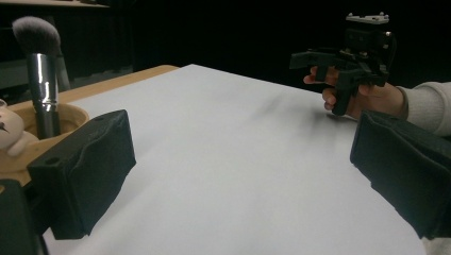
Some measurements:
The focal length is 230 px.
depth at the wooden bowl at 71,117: 22 centimeters
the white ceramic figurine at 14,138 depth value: 15 centimeters
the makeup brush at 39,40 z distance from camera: 20 centimeters
